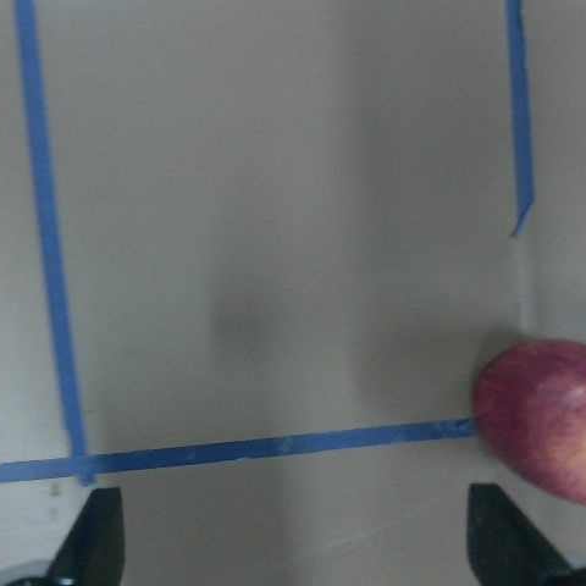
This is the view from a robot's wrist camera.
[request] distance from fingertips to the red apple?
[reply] 5.8 inches
